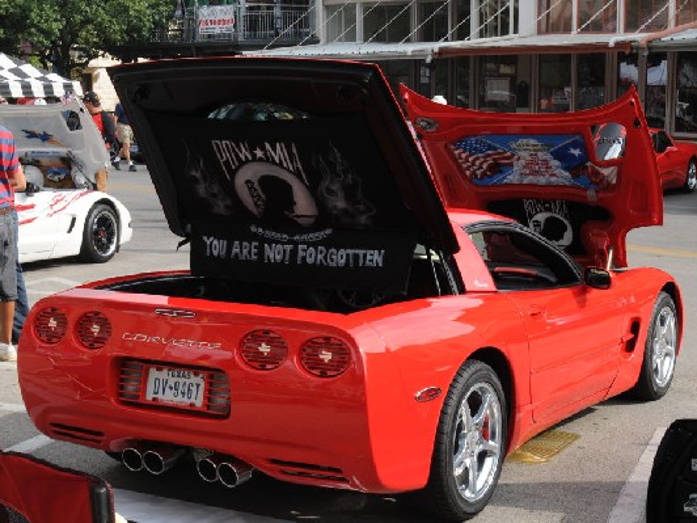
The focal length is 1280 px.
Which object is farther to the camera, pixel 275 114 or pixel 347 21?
pixel 347 21

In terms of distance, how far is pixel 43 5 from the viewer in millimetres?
44740

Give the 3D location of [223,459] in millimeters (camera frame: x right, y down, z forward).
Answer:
(-501, 791, 5142)

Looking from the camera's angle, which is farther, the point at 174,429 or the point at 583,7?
the point at 583,7

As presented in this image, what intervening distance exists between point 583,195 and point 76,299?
350 cm

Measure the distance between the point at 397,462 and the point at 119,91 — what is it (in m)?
2.27

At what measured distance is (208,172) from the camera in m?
6.10

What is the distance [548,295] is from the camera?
6.30m

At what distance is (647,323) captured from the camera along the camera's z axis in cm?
733

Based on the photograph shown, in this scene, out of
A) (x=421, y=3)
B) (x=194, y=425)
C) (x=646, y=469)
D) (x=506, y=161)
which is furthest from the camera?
(x=421, y=3)

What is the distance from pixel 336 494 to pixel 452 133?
2.80 meters

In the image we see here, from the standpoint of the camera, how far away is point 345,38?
4269 centimetres

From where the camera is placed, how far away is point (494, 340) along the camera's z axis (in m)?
5.58

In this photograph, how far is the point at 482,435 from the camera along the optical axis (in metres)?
5.58

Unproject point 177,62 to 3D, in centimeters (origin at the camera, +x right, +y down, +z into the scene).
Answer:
(-75, -88, 567)

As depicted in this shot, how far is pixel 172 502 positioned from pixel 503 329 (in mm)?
1645

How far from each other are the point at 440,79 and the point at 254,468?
119 feet

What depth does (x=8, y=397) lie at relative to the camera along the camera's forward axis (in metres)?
7.66

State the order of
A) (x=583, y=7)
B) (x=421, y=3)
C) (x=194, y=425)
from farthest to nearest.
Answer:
(x=421, y=3)
(x=583, y=7)
(x=194, y=425)

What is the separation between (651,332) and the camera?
24.3 feet

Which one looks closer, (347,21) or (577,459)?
(577,459)

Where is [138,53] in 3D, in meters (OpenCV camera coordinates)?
(-8.20, -8.12, 50.11)

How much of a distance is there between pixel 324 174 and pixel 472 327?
37.0 inches
